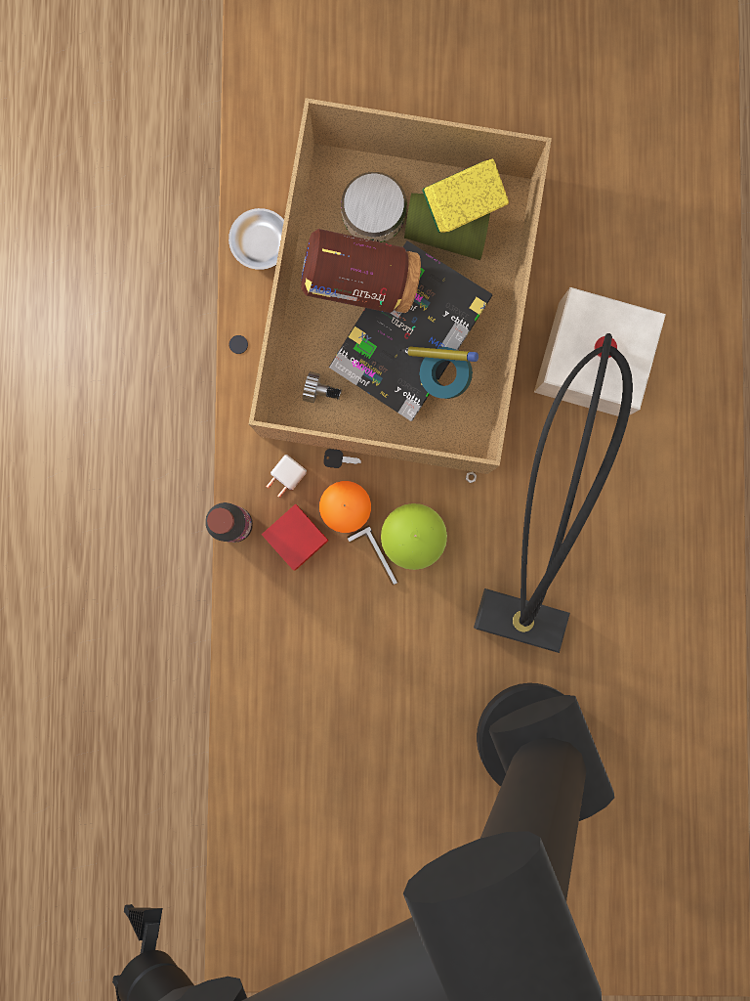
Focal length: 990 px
Are the camera and the block at (295, 537) separated by more than 2m? (Y/N)
Answer:
N
For the log: distance between the can at (374, 206) and the block at (295, 537) (m)? Round it.
Answer:
0.4m or so.
Distance of the hex key at (376, 549) from the lens (m)? Round it.
Answer:
The depth is 1.3m.
depth from camera for the can at (374, 206)
[m] Round it.
Answer:
I'd say 1.3m.
What's the camera's distance to the spot at pixel (228, 247) (m)? Round it.
Answer:
About 1.3m from the camera.
For this image, is the camera closer to the spot at pixel (569, 505) or not, when compared with the spot at pixel (161, 60)? (Y/N)
Answer:
Y
ok so the spot at pixel (209, 423) and the spot at pixel (310, 203), which one is further away from the camera in this shot
Answer:
The spot at pixel (209, 423), I'd say.
